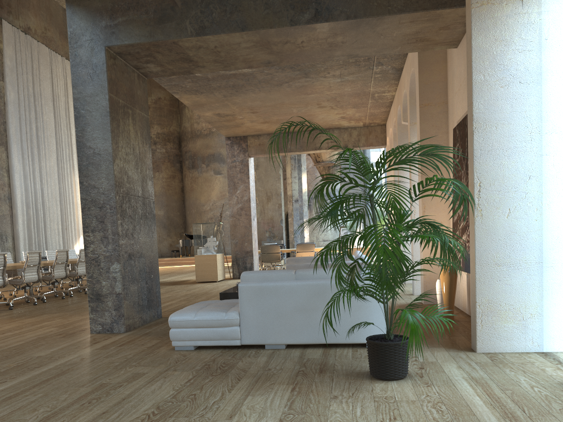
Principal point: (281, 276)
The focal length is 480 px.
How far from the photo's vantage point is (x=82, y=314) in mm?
7516

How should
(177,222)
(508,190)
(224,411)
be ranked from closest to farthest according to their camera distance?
1. (224,411)
2. (508,190)
3. (177,222)

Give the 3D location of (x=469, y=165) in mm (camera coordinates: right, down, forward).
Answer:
(1557, -915, 3994)

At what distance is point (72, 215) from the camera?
19.5 meters

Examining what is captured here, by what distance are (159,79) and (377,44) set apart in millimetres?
4176

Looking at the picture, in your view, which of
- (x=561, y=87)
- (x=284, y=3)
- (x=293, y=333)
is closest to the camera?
(x=293, y=333)

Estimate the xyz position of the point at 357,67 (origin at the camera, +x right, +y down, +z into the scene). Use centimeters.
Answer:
(128, -352, 816)

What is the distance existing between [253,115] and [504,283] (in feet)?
27.3

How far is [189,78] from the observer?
8300 mm

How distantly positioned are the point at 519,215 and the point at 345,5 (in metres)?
2.90

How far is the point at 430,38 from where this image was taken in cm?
562

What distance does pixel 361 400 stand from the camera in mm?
2955

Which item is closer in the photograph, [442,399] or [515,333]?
[442,399]

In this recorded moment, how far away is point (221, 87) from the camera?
8877mm

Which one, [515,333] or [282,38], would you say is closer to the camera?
[515,333]

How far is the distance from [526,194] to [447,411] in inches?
81.6

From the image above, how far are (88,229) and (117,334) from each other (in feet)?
4.17

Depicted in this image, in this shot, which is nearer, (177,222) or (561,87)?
(177,222)

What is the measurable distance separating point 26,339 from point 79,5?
12.6 ft

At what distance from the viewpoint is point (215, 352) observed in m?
4.44

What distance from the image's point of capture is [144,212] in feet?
20.7

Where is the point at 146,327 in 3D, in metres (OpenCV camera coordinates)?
(-1.68, 0.63, 6.01)

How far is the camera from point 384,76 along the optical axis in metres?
8.68
